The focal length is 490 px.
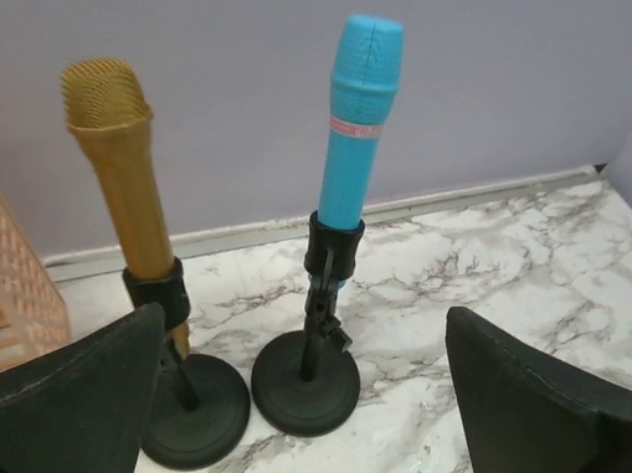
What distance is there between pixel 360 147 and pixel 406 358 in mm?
289

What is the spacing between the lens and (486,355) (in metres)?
0.11

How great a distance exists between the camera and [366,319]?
0.56 meters

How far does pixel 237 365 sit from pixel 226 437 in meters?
0.08

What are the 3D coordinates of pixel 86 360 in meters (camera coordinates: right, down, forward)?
(-0.048, 0.026, 0.100)

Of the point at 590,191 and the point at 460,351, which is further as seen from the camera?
the point at 590,191

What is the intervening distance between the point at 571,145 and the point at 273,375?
560 mm

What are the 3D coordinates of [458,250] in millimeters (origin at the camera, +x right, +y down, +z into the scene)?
(189, 18, 638)

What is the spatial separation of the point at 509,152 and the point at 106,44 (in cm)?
53.1

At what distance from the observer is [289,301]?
566mm

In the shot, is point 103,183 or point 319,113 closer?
point 103,183

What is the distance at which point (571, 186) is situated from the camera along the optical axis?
2.434 ft

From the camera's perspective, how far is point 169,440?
442mm

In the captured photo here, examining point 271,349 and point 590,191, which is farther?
point 590,191

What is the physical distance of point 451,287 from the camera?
0.60 m

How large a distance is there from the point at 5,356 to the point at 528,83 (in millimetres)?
657

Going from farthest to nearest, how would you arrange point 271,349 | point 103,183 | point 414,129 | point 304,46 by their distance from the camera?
point 414,129, point 271,349, point 304,46, point 103,183

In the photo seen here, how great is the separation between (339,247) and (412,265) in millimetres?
276

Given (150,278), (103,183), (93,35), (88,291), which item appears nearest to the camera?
(103,183)

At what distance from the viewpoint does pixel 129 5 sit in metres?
0.39

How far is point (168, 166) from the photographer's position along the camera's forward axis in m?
0.52

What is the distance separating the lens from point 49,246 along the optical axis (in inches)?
21.98

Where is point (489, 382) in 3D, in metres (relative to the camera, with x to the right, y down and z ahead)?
(0.040, 0.033, 0.108)
